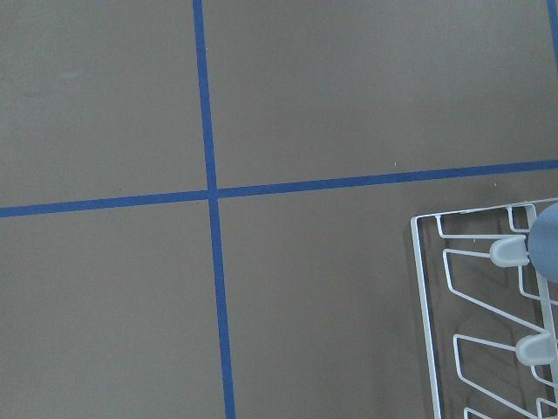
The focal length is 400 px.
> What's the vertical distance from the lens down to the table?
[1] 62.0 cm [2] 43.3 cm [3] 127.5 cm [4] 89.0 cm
2
